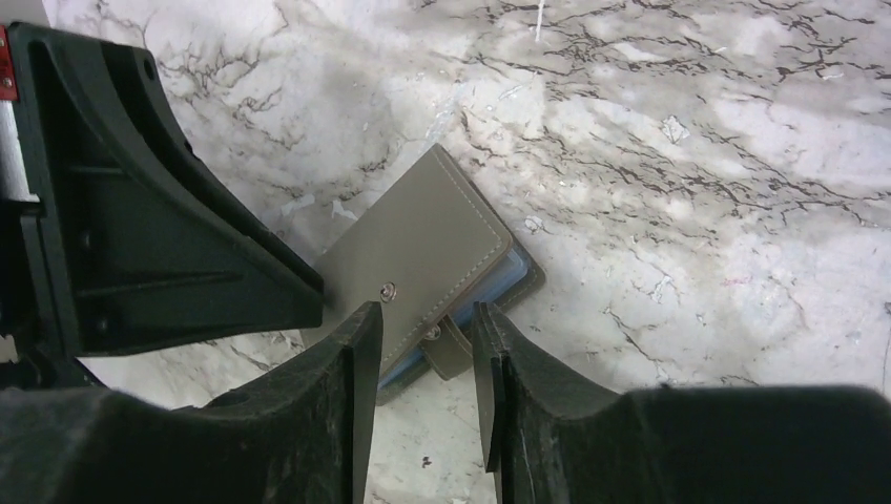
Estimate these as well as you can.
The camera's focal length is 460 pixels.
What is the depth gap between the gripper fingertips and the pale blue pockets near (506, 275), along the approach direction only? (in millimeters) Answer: 36 mm.
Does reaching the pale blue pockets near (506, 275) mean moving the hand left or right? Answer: Right.
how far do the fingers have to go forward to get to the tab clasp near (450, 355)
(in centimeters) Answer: 0.9 cm.
